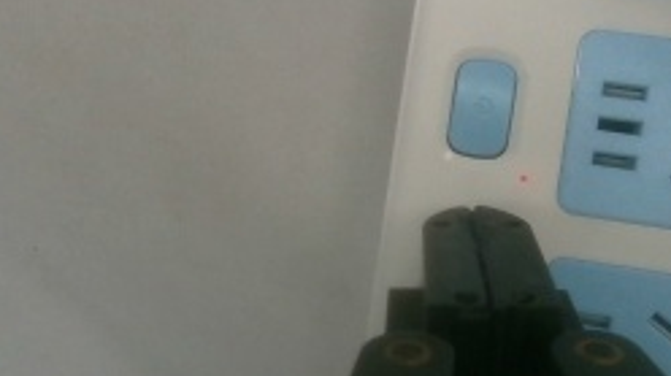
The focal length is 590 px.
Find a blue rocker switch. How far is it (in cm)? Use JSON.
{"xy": [482, 106], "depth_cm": 10.9}
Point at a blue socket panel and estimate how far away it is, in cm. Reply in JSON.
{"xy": [664, 133], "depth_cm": 10.6}
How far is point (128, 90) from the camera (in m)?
0.145
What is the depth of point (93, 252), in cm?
14.7
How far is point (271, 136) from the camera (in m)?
0.142
